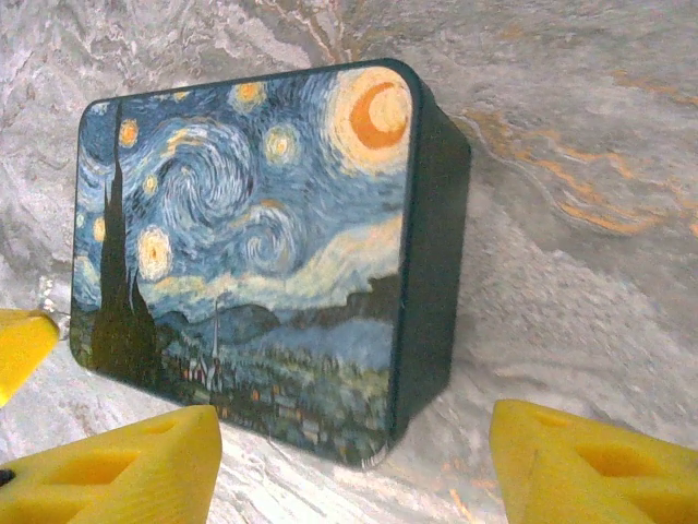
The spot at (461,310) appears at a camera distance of 192 millimetres.
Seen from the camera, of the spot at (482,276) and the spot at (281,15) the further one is the spot at (281,15).
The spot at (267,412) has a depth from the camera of 150 millimetres.
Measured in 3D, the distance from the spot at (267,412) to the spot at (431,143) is 107 millimetres.
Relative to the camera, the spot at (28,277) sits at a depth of 372 millimetres.
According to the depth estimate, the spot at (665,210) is 156 millimetres from the camera.
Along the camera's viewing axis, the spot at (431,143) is 136 millimetres out.
